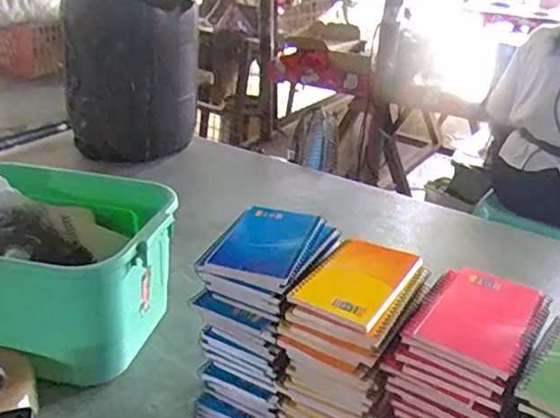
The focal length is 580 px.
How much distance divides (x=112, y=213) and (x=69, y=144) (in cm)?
69.8

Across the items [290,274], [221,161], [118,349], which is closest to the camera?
[290,274]

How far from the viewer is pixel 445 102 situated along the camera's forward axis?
92.24 inches

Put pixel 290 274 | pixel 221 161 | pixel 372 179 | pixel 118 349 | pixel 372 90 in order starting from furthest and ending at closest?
pixel 372 179
pixel 372 90
pixel 221 161
pixel 118 349
pixel 290 274

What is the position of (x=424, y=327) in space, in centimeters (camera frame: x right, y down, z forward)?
(12.4, 10.3, 49.9)

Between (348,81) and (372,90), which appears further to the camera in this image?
(348,81)

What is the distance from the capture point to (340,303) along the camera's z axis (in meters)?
0.521

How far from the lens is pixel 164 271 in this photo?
815mm

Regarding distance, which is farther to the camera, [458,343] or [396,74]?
[396,74]

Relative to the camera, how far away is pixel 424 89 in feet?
7.560

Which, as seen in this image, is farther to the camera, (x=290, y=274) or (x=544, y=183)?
(x=544, y=183)

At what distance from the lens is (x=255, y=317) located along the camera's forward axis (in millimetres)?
567

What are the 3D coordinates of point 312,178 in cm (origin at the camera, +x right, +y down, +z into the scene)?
(7.4, -6.9, 132.4)

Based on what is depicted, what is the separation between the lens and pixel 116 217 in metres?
0.886

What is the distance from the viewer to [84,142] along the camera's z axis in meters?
1.501

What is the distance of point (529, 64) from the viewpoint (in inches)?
68.60

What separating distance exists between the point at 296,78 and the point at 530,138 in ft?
4.515

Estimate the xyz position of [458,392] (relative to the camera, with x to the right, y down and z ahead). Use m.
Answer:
(0.146, 0.151, 0.474)

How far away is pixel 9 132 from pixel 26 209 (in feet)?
5.105

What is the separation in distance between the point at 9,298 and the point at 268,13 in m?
2.346

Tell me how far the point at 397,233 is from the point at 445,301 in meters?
0.663

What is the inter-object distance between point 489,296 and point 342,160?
2.298 m

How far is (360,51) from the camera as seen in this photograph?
2754 millimetres
